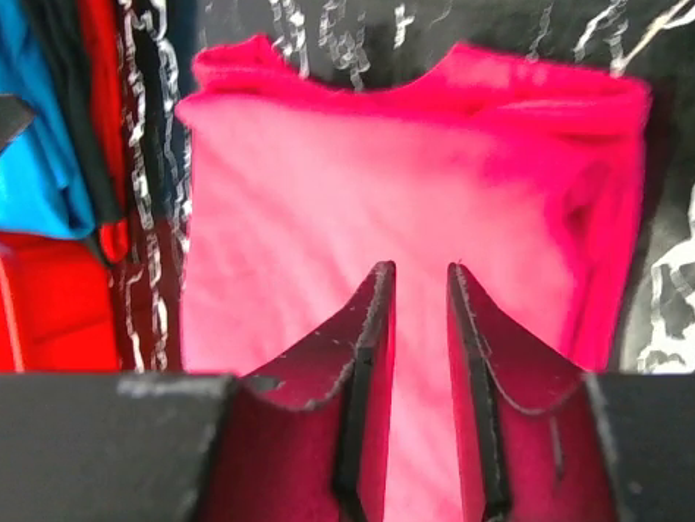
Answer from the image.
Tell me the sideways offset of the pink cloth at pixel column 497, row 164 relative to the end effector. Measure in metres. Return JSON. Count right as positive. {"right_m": 0.024}
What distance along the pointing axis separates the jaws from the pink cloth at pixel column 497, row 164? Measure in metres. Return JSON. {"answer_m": 0.045}
